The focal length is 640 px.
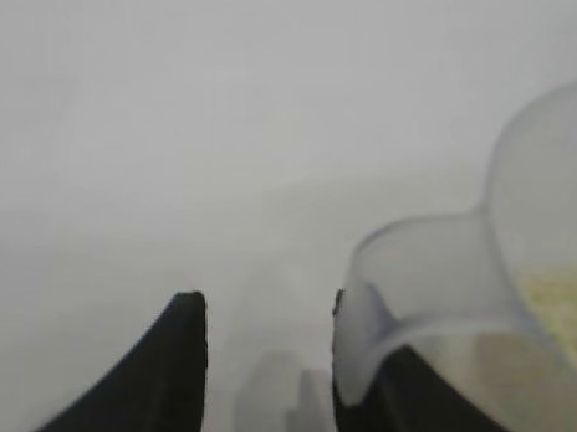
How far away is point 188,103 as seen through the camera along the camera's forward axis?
23.8 cm

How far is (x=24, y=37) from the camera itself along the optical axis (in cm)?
26.1

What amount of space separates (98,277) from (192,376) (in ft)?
0.305

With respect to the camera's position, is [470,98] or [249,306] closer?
[249,306]

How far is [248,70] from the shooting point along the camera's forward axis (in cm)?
25.1

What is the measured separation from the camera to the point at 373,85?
0.246m

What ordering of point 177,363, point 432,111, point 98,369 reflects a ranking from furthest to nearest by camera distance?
point 432,111 > point 98,369 > point 177,363

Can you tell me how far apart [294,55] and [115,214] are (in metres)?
0.102

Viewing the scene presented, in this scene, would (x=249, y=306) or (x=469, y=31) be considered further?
(x=469, y=31)

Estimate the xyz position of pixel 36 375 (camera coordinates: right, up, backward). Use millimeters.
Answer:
(-65, -41, -167)

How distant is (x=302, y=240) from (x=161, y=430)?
121 millimetres

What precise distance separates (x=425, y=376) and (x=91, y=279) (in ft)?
0.400

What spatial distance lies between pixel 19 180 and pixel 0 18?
0.098 m

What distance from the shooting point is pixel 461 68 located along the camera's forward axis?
0.253 metres

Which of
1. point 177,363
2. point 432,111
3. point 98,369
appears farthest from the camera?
point 432,111

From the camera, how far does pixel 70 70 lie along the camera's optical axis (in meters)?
0.249

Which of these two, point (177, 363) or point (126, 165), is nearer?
point (177, 363)

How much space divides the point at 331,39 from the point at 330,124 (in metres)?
0.052

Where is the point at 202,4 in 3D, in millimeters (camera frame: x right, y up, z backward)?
(-38, 93, -279)

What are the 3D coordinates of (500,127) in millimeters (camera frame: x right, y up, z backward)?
(76, 32, -233)

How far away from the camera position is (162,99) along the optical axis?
0.239 meters

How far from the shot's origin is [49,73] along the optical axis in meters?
0.247

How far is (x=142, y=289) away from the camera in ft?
0.605
